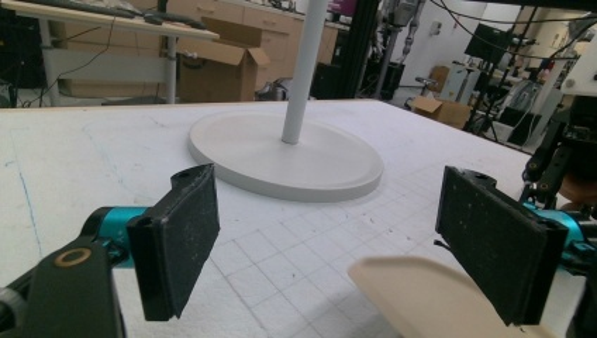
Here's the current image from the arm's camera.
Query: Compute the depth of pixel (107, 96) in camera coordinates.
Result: I'd estimate 216.0cm.
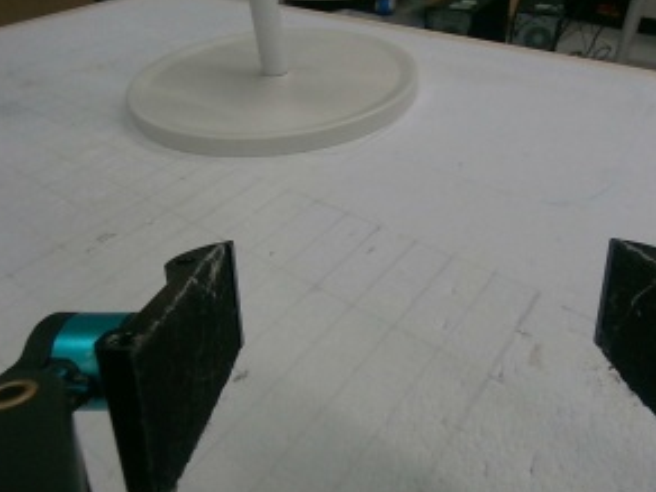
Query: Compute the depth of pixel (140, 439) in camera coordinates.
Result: I'd estimate 6.6cm.
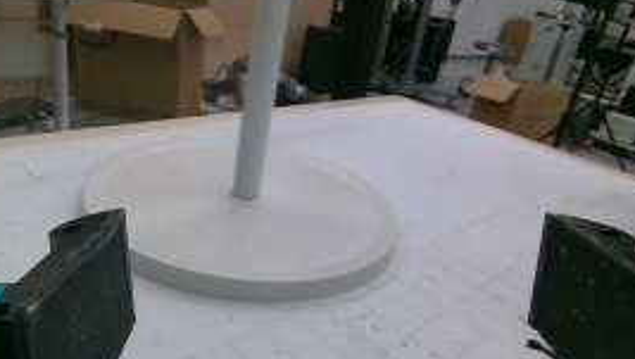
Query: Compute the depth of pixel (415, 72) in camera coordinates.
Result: I'd estimate 389.0cm.
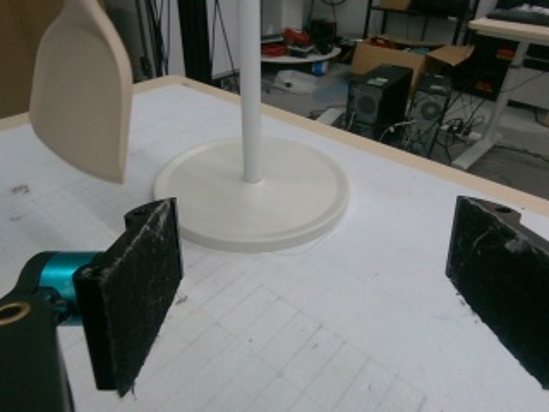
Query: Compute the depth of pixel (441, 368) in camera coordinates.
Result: I'd estimate 24.2cm.
